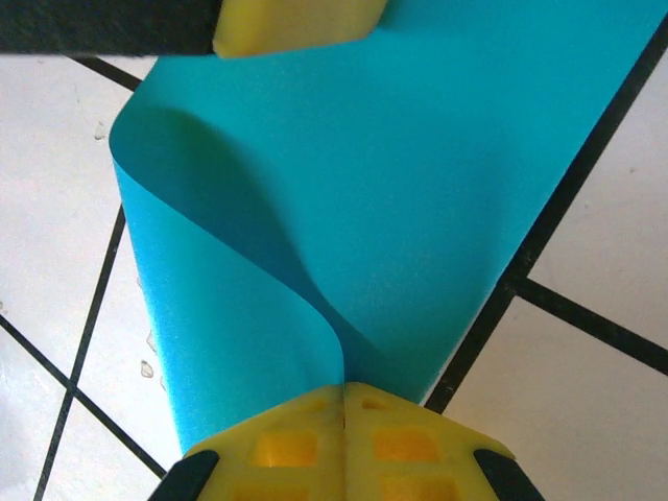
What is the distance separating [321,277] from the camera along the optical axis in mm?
90

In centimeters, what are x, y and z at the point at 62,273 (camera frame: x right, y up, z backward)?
(-9.0, -0.6, -13.5)

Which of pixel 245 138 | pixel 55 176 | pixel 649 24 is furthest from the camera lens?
pixel 55 176

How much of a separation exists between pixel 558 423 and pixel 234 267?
7.5 centimetres

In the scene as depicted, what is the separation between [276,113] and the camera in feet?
0.30

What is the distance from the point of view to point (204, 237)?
0.10 metres

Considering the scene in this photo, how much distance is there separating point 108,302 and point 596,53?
13.7 centimetres

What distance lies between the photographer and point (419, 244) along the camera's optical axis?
82mm

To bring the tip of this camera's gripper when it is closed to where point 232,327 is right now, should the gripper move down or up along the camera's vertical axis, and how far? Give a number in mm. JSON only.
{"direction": "up", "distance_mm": 17}

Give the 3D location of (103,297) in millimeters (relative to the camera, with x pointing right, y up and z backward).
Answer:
(-72, -13, -127)

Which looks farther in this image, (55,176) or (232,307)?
(55,176)

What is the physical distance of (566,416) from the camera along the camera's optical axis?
7.7 cm

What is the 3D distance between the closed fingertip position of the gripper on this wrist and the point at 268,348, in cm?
2.1

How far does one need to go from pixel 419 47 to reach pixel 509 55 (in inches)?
0.66

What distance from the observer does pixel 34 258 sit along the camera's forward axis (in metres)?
0.14

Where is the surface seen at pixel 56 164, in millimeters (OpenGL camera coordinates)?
(-89, 29, -131)

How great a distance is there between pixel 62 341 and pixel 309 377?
0.10m

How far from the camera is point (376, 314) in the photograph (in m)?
0.09

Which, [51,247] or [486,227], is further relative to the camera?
[51,247]

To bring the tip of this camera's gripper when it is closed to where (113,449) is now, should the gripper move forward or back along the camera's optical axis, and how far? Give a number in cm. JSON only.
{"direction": "forward", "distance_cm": 3.9}

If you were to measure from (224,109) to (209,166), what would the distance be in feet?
0.05

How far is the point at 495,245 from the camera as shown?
77 mm

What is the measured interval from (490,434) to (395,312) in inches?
1.23

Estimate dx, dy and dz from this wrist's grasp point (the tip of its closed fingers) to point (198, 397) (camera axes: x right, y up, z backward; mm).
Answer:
(-36, -2, -11)

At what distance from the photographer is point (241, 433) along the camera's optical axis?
2.72 inches

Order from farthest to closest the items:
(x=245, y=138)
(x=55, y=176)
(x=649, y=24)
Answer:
(x=55, y=176), (x=245, y=138), (x=649, y=24)

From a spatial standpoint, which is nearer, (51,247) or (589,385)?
(589,385)
